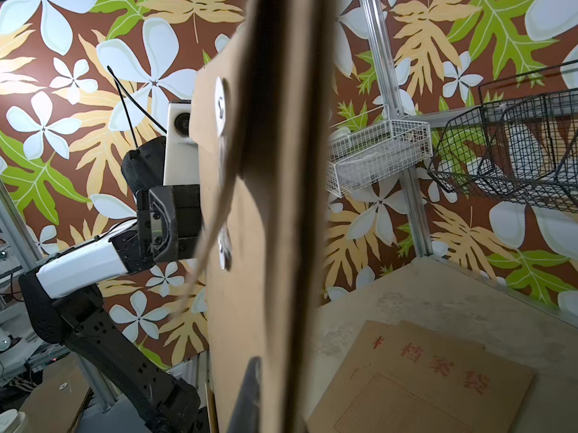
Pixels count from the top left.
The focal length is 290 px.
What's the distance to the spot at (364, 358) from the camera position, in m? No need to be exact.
That's 0.65 m.
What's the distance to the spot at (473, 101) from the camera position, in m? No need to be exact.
That's 0.64 m.
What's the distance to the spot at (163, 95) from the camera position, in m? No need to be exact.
That's 0.67 m.
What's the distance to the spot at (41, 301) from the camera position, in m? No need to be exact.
That's 0.43 m.
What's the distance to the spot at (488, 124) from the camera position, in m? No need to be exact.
That's 0.61 m.
